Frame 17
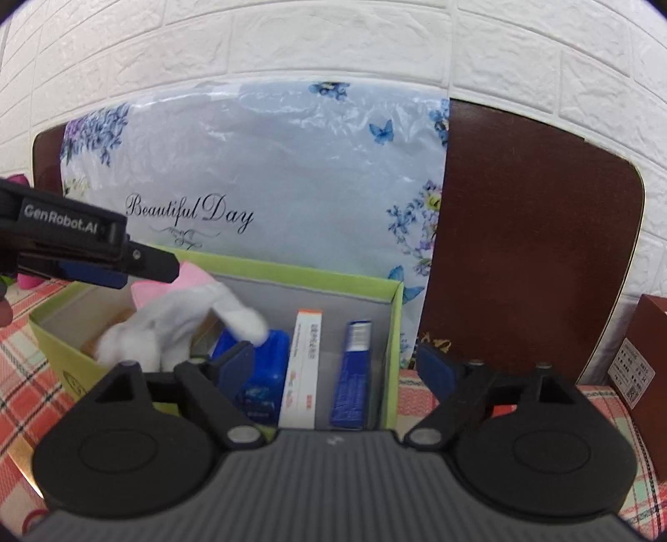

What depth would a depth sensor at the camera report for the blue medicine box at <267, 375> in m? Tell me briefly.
Roughly 0.189 meters from the viewpoint.
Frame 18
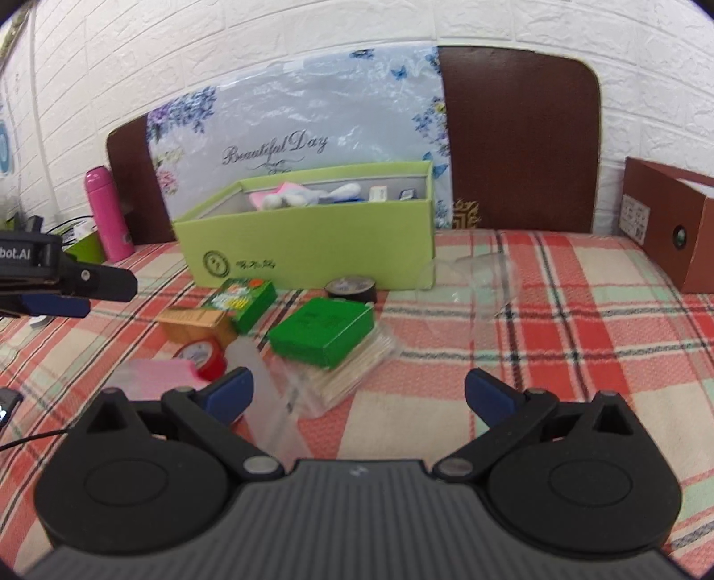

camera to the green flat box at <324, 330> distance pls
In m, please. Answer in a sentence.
It's roughly 0.238 meters from the lens.
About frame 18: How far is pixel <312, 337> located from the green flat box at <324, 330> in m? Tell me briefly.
About 0.011 meters, straight-line.
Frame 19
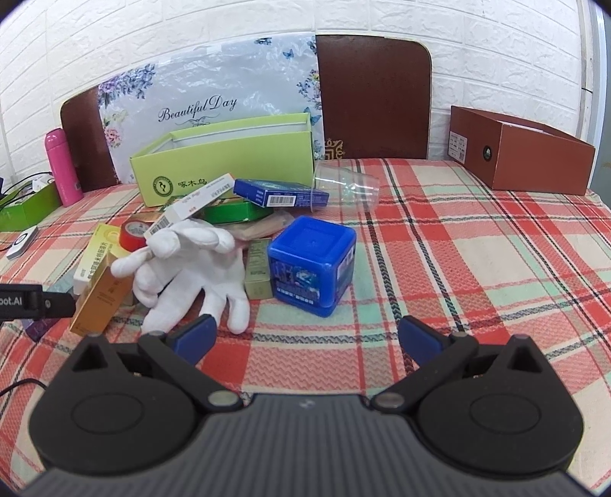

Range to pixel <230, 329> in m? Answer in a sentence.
The camera is 0.205 meters from pixel <230, 329>.
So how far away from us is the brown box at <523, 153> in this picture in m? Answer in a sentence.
The brown box at <523, 153> sits about 0.333 meters away.
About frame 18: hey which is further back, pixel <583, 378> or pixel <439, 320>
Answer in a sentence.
The farther one is pixel <439, 320>.
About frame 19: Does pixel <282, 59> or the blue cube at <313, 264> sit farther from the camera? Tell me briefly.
Pixel <282, 59>, I'd say.
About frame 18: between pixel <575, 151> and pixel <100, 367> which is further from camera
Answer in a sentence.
The more distant is pixel <575, 151>.
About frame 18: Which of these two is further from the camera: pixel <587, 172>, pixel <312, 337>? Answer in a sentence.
It would be pixel <587, 172>.
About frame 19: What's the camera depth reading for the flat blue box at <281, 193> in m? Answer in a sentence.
The depth is 0.296 meters.
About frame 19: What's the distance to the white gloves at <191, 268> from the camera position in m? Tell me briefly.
0.224 meters, roughly.
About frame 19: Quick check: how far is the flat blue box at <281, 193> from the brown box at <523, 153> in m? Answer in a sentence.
My estimate is 0.383 meters.
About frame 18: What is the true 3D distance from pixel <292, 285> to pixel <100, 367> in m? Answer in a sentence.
That's roughly 0.234 meters.
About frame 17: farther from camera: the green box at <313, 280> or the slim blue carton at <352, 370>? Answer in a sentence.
The green box is further.
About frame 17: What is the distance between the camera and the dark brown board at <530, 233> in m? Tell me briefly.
0.217 meters or so.
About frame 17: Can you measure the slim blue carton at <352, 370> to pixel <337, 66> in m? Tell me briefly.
Close to 0.239 meters.
